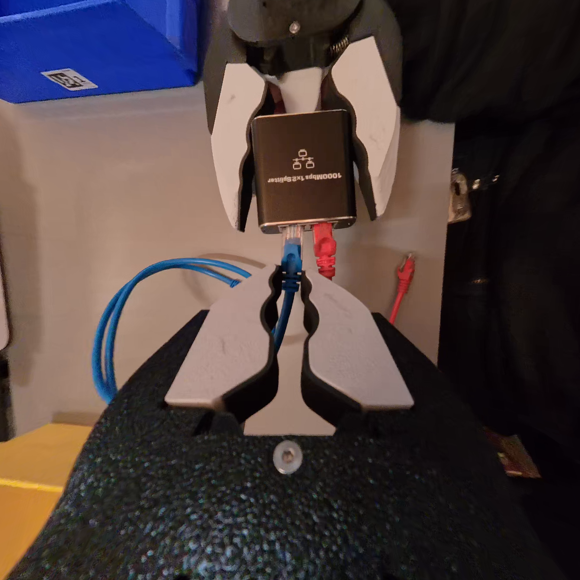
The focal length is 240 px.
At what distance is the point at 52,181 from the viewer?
0.318 m

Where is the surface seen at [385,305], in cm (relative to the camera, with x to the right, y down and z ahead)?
(10.0, 1.6, 25.3)

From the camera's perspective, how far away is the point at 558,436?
0.795 feet

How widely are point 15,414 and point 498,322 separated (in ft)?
2.146

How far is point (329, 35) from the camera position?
132 millimetres

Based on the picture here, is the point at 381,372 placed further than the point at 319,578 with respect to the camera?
Yes

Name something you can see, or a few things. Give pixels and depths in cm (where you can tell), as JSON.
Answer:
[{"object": "red cord", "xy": [324, 248]}, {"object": "small black metal switch", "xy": [304, 169], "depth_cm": 12.6}]

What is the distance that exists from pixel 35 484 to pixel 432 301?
16.61 inches

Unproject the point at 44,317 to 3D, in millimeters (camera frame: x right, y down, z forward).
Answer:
(-343, 38, 341)

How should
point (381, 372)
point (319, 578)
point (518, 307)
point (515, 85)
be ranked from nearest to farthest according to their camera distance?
point (319, 578), point (381, 372), point (515, 85), point (518, 307)

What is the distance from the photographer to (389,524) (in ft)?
0.134

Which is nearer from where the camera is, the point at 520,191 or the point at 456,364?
the point at 520,191

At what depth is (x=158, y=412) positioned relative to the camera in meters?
0.060

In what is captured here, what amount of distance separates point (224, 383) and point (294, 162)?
0.367ft

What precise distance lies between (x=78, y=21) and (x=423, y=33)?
259 millimetres

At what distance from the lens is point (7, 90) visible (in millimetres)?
287

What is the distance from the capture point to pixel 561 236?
7.41 inches

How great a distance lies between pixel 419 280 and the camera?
245 millimetres
